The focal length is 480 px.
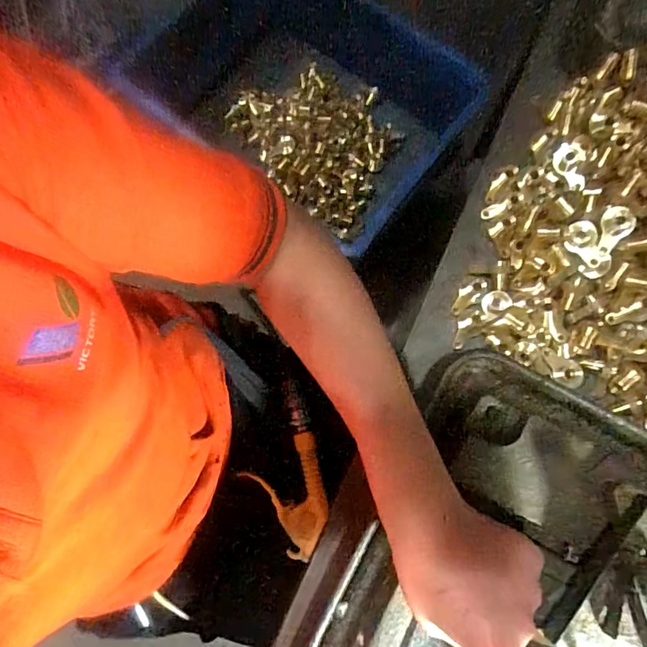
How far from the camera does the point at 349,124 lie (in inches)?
28.18

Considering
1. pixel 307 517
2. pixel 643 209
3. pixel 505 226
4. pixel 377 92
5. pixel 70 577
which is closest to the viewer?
pixel 70 577

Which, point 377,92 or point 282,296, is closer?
point 282,296

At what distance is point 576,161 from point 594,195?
0.037 metres

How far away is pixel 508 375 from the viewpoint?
1.330 feet

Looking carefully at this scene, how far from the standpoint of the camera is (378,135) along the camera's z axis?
0.736m

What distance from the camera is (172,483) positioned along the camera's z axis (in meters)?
0.414

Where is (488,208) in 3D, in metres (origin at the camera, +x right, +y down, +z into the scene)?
(0.164, -0.114, 0.474)

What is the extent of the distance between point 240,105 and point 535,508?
26.22 inches

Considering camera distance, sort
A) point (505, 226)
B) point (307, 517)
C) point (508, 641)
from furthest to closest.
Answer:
point (307, 517)
point (505, 226)
point (508, 641)

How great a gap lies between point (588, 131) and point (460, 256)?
6.45 inches

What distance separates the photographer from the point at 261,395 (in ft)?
1.710

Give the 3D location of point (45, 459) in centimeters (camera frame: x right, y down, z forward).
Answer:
(-12.7, 6.2, 21.7)

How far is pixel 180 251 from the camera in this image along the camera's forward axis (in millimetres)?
268

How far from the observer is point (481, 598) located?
0.273 metres

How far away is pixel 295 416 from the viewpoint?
0.527 m

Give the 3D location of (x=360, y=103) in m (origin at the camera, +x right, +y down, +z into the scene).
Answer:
(0.059, -0.345, 0.746)

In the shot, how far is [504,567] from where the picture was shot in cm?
28.1

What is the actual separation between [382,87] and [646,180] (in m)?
0.440

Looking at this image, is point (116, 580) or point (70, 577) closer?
point (70, 577)

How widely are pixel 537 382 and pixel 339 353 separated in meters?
0.191

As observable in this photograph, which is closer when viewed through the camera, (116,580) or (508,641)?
(508,641)

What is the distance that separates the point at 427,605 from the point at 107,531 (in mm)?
214
